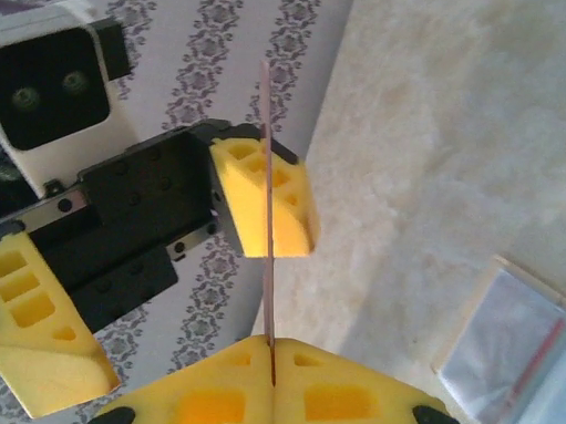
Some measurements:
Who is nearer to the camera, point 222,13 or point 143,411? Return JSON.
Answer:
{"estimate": "point 143,411"}
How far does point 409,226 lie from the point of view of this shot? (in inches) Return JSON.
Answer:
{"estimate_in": 16.9}
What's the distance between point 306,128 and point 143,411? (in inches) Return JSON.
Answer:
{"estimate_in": 30.1}
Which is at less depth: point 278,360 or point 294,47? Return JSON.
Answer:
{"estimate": "point 278,360"}
